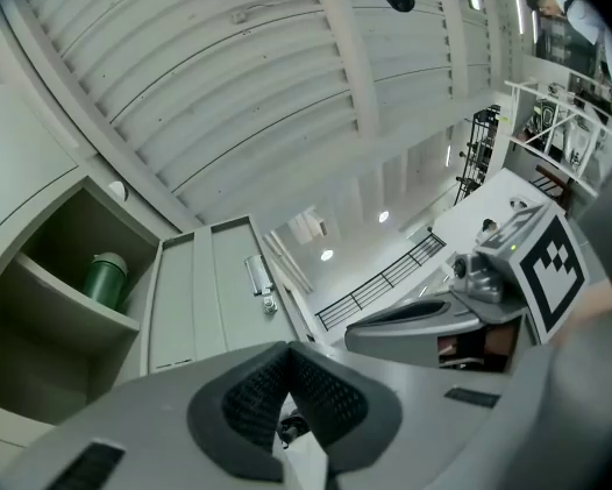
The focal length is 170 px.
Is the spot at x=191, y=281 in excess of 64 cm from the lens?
No.
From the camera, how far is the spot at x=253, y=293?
27.7 cm.
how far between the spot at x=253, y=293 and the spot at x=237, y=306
3.3 cm.
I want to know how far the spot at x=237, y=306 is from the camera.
25.8 cm.
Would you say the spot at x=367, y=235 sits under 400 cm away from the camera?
No.
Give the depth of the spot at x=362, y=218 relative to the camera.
638.2 cm.
